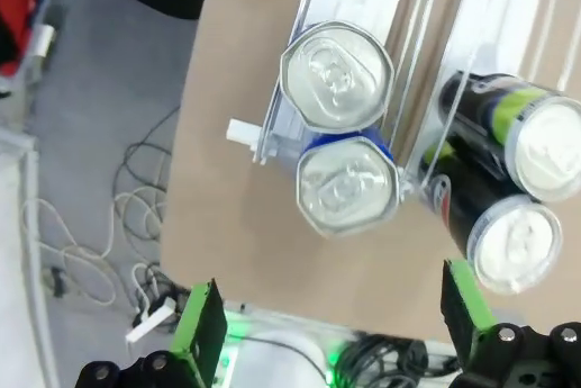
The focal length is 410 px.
The width across the blue can at (348,178) works out to 4.9 cm.
From the viewpoint of this photo, the blue can at (348,178) is 19.3 cm away.
